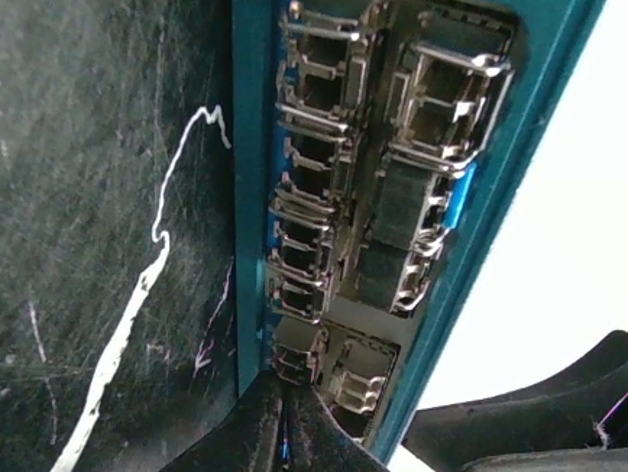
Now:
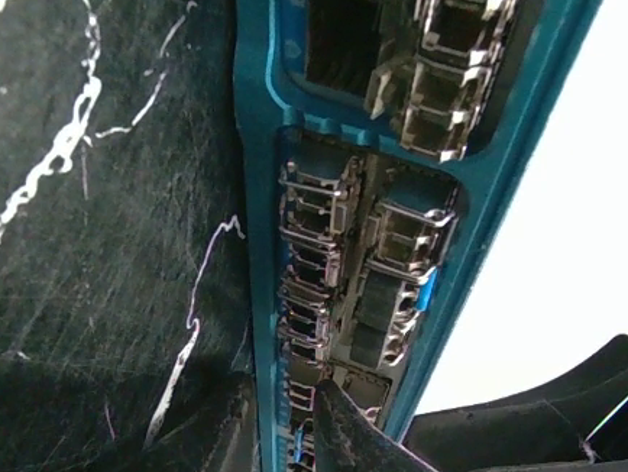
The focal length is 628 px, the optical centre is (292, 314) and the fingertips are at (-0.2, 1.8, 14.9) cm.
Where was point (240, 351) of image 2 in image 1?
[220, 308]
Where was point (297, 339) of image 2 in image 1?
[291, 278]
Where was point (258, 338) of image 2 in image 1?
[241, 296]
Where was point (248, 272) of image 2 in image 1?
[232, 198]
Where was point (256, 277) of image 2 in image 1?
[242, 207]
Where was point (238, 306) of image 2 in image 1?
[218, 242]
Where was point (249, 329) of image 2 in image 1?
[231, 282]
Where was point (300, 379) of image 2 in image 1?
[292, 343]
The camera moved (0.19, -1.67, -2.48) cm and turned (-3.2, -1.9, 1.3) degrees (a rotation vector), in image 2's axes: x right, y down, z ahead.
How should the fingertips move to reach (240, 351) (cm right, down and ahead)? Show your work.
Match in image 1: (220, 308)
Lens distortion: small
Without the rotation = (220, 308) rotated by (3.2, 1.9, -1.3) degrees = (240, 274)
Parallax in y = 274 − 351 = -77 px
Pixels from centre = 274 − 314 = -40 px
Depth = (focal length × move down − pixels from centre × move ahead) ÷ parallax = (628 × (-1.67) − (-40) × (-2.48)) ÷ (-77) = (-1048.76 − 99.2) ÷ (-77) = -1147.96 ÷ (-77) = 14.9 cm
Right of the camera = (x − centre x) × depth ÷ focal length = (240 − 292) × 14.9 ÷ 628 = -1.2 cm
Down from the camera = (y − centre y) × depth ÷ focal length = (351 − 314) × 14.9 ÷ 628 = 0.9 cm
Offset = (right, down, depth) − fingertips = (-1.2, 0.9, 14.9) − (-0.2, 1.8, 14.9) = (-1.0, -0.9, 0.0) cm
Would the fingertips close on that exact spot? maybe
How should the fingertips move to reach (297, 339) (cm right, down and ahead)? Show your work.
Match in image 1: (291, 278)
Lens distortion: small
Without the rotation = (291, 278) rotated by (3.2, 1.9, -1.3) degrees = (311, 242)
Parallax in y = 242 − 339 = -97 px
Pixels from centre = 242 − 314 = -72 px
Depth = (focal length × move down − pixels from centre × move ahead) ÷ parallax = (628 × (-1.67) − (-72) × (-2.48)) ÷ (-97) = (-1048.76 − 178.56) ÷ (-97) = -1227.32 ÷ (-97) = 12.7 cm
Right of the camera = (x − centre x) × depth ÷ focal length = (297 − 292) × 12.7 ÷ 628 = 0.1 cm
Down from the camera = (y − centre y) × depth ÷ focal length = (339 − 314) × 12.7 ÷ 628 = 0.5 cm
Offset = (right, down, depth) − fingertips = (0.1, 0.5, 12.7) − (-0.2, 1.8, 14.9) = (0.3, -1.3, -2.2) cm
Would the fingertips close on that exact spot? no
